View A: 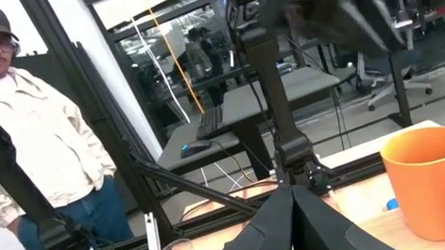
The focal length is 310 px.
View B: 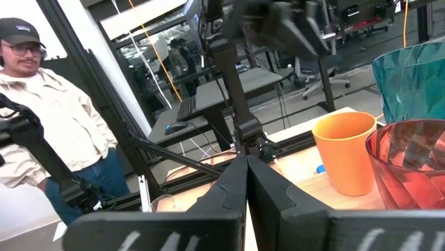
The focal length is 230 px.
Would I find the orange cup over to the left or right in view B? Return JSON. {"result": "right"}
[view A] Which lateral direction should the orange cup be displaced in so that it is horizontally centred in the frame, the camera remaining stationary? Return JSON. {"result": "left"}
